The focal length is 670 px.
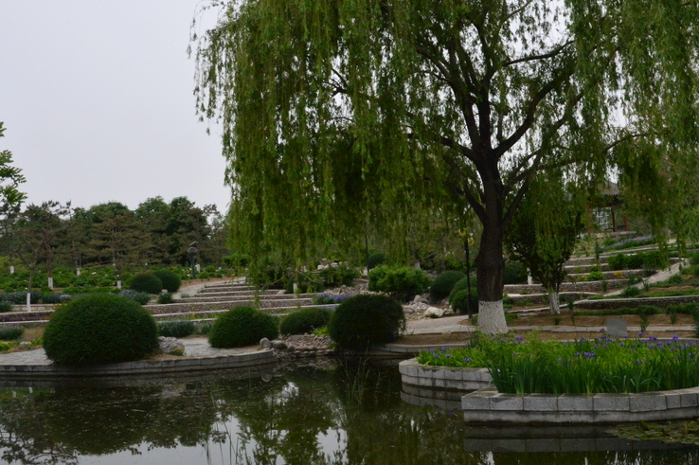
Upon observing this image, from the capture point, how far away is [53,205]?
34204mm

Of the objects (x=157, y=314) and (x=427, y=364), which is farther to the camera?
(x=157, y=314)

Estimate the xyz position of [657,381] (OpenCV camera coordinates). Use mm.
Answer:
(3110, 1501, 6643)

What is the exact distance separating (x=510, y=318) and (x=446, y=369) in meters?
6.77

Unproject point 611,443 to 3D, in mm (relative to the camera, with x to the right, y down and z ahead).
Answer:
(2335, 1882, 5914)

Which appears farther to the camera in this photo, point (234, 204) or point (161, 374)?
point (161, 374)

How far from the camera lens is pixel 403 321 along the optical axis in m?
13.6

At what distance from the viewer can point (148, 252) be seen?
39.7 metres

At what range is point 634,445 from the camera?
5.77 metres

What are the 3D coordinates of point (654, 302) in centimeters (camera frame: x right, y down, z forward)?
(710, 163, 1525)

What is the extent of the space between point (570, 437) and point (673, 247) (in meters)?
19.7

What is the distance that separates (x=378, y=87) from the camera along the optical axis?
9.42m

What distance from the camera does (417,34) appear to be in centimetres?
1014

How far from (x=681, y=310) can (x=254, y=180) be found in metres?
9.15

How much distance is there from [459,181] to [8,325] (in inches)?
672

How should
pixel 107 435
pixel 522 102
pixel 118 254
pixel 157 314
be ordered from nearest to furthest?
pixel 107 435 < pixel 522 102 < pixel 157 314 < pixel 118 254

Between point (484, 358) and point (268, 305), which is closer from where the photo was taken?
point (484, 358)

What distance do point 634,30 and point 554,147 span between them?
3.34m

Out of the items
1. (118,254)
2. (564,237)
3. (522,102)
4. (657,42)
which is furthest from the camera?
(118,254)

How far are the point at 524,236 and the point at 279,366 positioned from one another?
5971 mm

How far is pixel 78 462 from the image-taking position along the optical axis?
263 inches

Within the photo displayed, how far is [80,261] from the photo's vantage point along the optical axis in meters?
41.6

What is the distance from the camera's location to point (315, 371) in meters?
12.0
